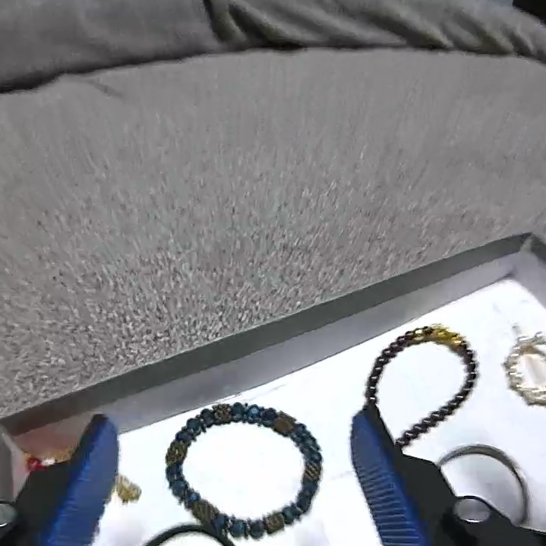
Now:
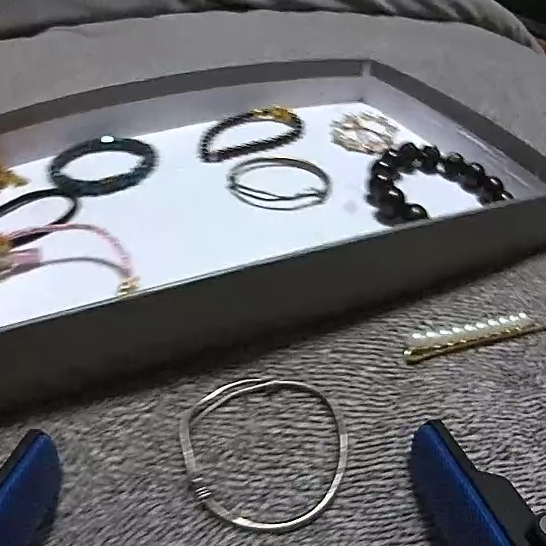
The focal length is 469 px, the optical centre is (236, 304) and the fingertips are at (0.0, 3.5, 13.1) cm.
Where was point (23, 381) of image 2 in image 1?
out of view
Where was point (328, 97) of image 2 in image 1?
[480, 282]
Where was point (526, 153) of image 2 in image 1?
out of view
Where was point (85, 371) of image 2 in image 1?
out of view
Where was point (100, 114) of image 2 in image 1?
[219, 370]
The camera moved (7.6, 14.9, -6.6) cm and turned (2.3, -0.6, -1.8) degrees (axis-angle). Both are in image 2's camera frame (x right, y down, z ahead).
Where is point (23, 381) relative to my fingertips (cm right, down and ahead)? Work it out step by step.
In image 1: out of view, so can't triangulate
Depth by eye ~ 12.0 cm
Right of the camera ~ -6.0 cm
Down from the camera ~ 2.2 cm
Offset = (right, down, depth) - fingertips = (-6.0, 2.2, 12.0) - (0.0, 3.5, 13.1) = (-6.0, -1.3, -1.1) cm
Between the fingers? no
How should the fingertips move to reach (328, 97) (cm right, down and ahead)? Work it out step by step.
In image 1: (480, 282)
Lens distortion: too large to triangulate
Depth by eye ~ 30.5 cm
Right of the camera ~ 6.5 cm
Down from the camera ~ -14.6 cm
Offset = (right, down, depth) - fingertips = (6.5, -14.6, 30.5) - (0.0, 3.5, 13.1) = (6.5, -18.1, 17.4) cm
Between the fingers? no
